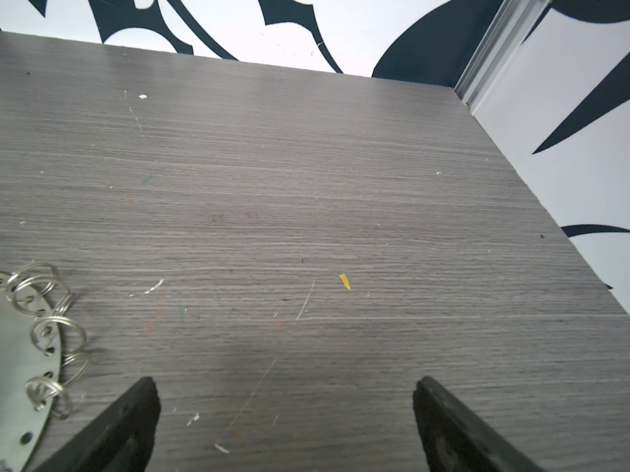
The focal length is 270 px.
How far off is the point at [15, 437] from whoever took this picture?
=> roughly 3.9in
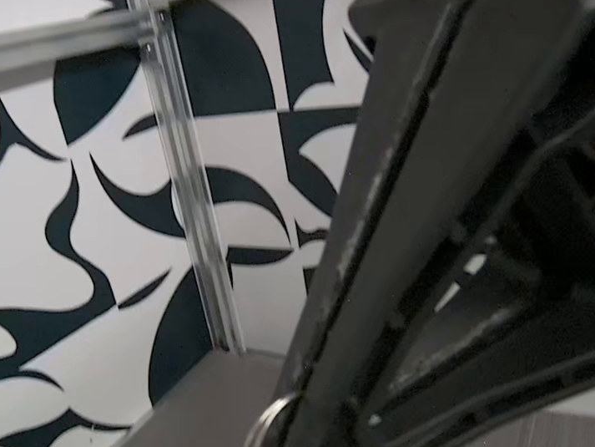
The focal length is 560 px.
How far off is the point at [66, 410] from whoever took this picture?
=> roughly 23.8in
